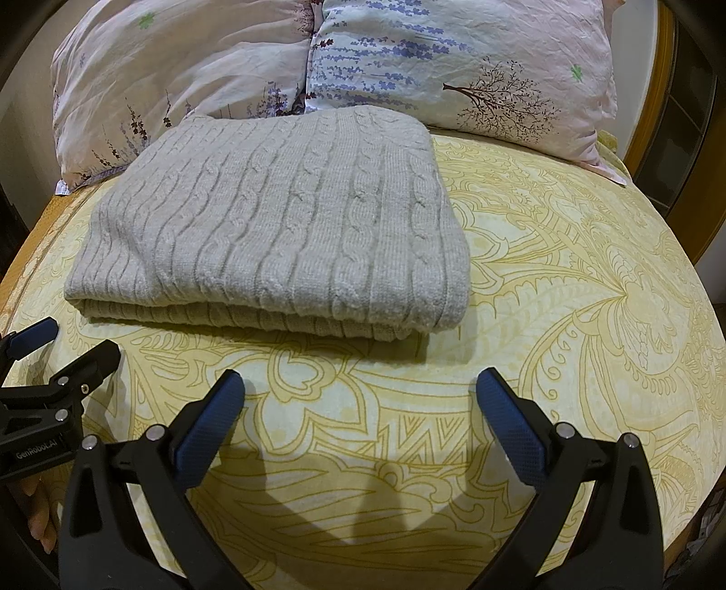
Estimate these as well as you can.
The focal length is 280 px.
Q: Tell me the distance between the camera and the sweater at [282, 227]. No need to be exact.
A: around 11 cm
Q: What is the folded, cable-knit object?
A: It looks like a folded knit sweater.
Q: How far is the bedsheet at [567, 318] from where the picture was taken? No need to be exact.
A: around 12 cm
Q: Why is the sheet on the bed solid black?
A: The sheet isn't solid black; it is pale with a yellow pattern.
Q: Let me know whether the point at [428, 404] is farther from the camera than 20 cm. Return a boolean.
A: false
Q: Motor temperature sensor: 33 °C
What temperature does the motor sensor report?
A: The motor sensor reports 33 °C.
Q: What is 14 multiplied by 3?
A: 14 multiplied by 3 is 42.
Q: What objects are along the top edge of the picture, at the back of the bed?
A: Two pillows.
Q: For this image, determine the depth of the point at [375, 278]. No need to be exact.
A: around 9 cm
